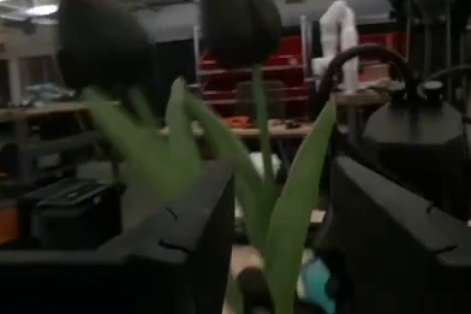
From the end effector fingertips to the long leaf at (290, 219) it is 0.066 meters.
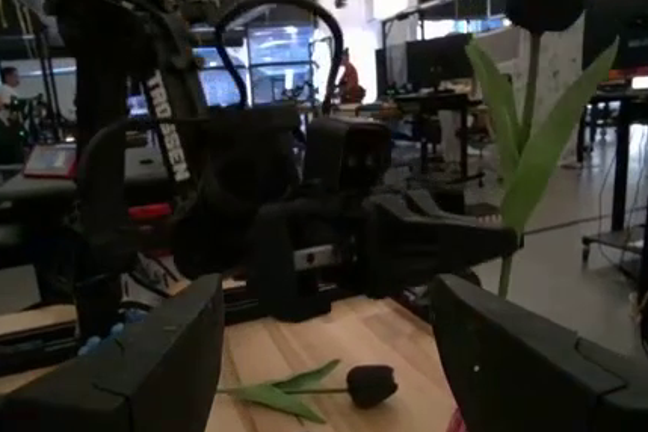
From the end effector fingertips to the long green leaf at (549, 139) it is 0.167 meters.
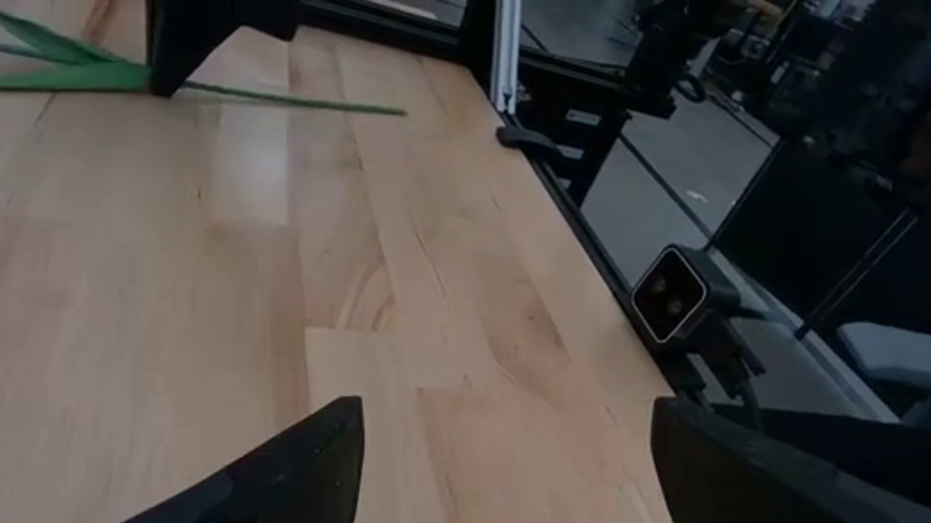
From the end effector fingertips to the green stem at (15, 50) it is 0.424 meters.
